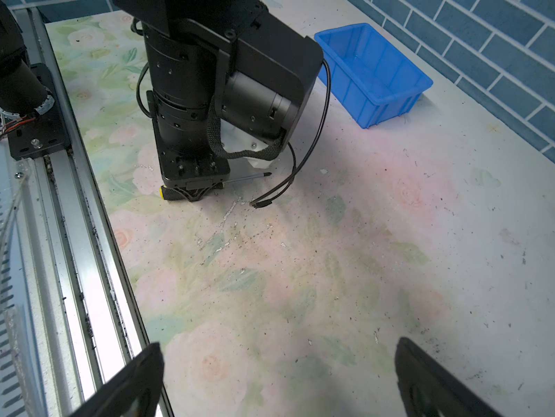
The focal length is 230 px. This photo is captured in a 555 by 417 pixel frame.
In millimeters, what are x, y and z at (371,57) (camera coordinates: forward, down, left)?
(494, -291, -194)

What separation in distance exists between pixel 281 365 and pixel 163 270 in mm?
172

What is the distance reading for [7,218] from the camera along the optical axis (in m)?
0.293

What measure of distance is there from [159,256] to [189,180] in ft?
0.354

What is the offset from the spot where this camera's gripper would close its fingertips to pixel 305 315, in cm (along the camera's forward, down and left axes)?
(18.2, 6.6, -3.6)

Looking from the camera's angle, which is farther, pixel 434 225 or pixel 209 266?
pixel 434 225

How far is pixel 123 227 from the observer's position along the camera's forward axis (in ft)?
0.998

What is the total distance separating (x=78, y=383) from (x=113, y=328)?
0.167 feet

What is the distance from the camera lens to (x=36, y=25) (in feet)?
1.562

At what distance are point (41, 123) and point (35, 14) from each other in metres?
0.329

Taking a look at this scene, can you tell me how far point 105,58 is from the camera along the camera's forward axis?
1.500ft

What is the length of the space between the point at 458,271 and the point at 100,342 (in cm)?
44.8

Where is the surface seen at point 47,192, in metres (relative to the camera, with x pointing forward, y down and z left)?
(0.316, -0.020, 0.316)

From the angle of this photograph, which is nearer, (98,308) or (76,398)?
(76,398)

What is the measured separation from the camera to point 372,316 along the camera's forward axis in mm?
282

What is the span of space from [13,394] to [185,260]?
189 millimetres

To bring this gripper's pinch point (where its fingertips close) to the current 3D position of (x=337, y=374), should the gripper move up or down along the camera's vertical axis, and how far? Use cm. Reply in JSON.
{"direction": "down", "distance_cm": 11.5}

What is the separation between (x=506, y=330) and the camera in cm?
29.4

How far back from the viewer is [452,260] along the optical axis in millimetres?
330

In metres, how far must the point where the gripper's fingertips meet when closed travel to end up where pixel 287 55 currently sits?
0.159

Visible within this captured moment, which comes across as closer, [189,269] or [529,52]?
[189,269]

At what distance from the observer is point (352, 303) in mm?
287

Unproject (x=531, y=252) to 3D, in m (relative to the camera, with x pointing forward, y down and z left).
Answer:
(0.351, 0.060, -0.378)

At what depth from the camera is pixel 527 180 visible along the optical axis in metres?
0.418

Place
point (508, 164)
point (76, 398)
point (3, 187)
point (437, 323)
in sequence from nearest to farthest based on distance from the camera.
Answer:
point (76, 398) → point (437, 323) → point (3, 187) → point (508, 164)

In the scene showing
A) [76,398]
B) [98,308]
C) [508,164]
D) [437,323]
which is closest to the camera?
[76,398]

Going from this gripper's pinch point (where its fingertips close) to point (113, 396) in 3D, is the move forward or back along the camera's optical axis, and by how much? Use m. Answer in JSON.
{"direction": "back", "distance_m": 0.027}
